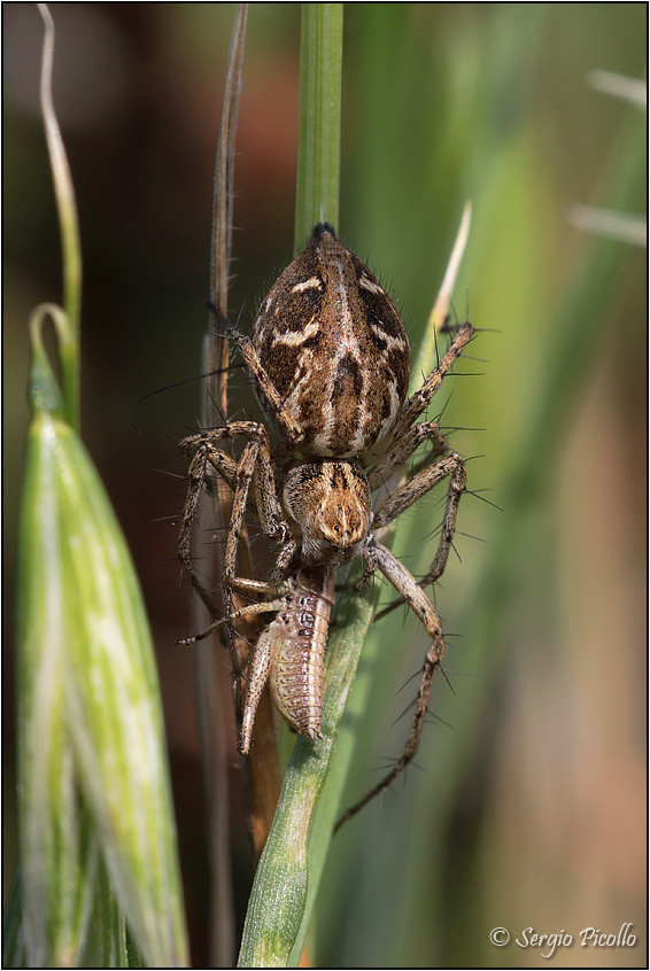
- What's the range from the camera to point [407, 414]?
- about 3.3 centimetres
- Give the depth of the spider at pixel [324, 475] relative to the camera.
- about 3.2 centimetres
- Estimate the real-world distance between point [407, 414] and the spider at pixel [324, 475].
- about 0.3 centimetres
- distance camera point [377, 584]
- about 3.1 centimetres
